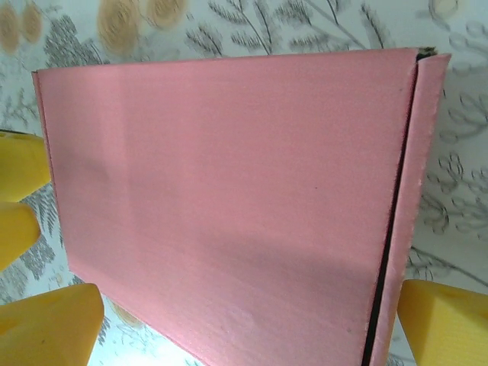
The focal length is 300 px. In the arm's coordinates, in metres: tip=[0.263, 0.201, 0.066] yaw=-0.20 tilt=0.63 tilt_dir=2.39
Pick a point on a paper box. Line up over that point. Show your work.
Paper box: pixel (238, 194)
Where the gripper would land: (264, 284)
Offset right in the image ~ -0.008 m
Offset up in the image ~ 0.030 m
Image right, in the arm's axes = (cos(yaw), sin(yaw)) = (cos(-0.20), sin(-0.20)) = (0.980, -0.199)
Image up, in the arm's axes = (-sin(yaw), cos(yaw)) = (0.199, 0.980)
Move = offset right * image right + offset up * image up = -0.008 * (0.980, -0.199) + 0.030 * (0.199, 0.980) = (-0.002, 0.031) m
Target = tip + move = (0.263, 0.201) + (-0.002, 0.031) = (0.261, 0.232) m
Distance to move = sqrt((-0.002)**2 + 0.031**2) = 0.031 m
Already lined up (within 0.02 m)? 0.031 >= 0.02, so no
